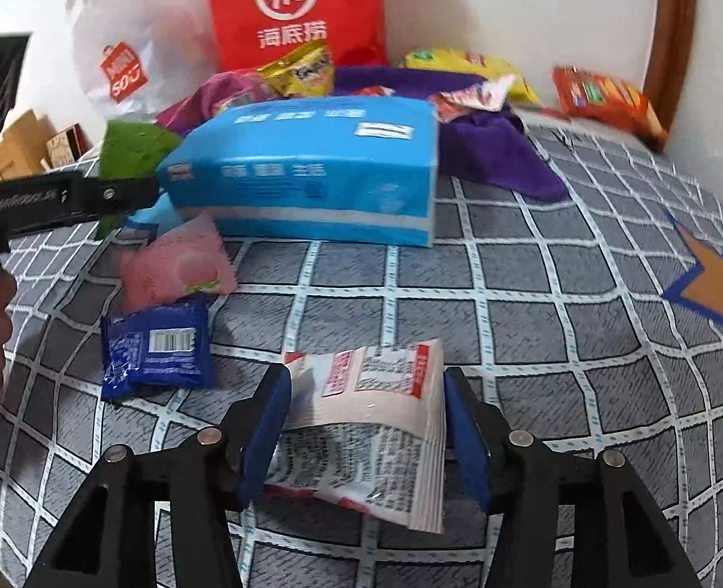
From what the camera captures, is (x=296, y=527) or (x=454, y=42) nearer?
(x=296, y=527)

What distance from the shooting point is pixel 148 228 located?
8.22 inches

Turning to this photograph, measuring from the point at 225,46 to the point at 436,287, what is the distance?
453mm

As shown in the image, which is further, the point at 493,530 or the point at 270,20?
the point at 270,20

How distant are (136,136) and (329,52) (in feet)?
0.641

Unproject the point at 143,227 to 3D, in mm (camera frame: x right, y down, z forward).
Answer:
(-166, -49, 210)

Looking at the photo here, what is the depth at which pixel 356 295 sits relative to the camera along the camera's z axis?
0.157m

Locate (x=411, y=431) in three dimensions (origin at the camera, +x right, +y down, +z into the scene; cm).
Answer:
(1.5, 4.2, 9.5)

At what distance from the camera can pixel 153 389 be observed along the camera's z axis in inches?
4.68

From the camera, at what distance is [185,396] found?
0.388 feet

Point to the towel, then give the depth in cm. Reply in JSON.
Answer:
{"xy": [499, 148], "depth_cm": 19.5}

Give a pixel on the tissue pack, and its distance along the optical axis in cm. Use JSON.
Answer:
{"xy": [305, 175], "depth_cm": 14.7}

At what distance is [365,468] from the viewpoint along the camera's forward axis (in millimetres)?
91

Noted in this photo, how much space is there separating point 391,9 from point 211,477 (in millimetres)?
559

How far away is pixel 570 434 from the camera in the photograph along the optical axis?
9.9cm

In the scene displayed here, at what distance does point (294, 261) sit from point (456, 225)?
3.74 inches

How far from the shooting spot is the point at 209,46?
0.363 m

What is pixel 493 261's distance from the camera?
0.537 ft

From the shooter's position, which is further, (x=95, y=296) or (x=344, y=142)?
(x=95, y=296)
